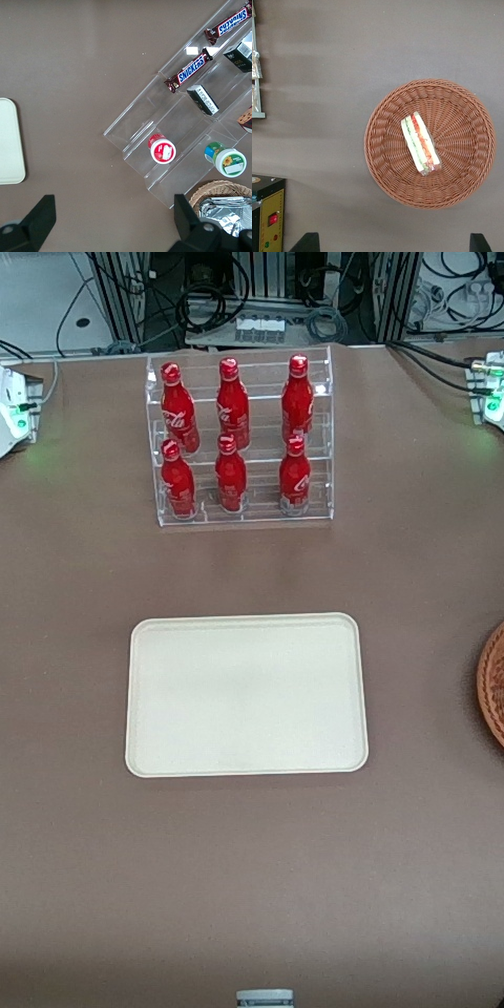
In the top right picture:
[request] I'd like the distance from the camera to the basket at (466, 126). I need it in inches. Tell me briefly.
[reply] Looking through the camera, the basket at (466, 126) is about 23.9 inches away.
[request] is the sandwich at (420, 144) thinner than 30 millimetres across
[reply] No
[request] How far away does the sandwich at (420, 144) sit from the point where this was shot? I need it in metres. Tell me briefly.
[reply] In camera coordinates, the sandwich at (420, 144) has a depth of 0.527 metres.
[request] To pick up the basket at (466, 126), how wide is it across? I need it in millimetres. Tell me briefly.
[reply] The basket at (466, 126) is approximately 295 millimetres in width.
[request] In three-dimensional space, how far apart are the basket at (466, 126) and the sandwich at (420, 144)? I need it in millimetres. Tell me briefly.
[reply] Going straight from the basket at (466, 126) to the sandwich at (420, 144) covers 145 millimetres.
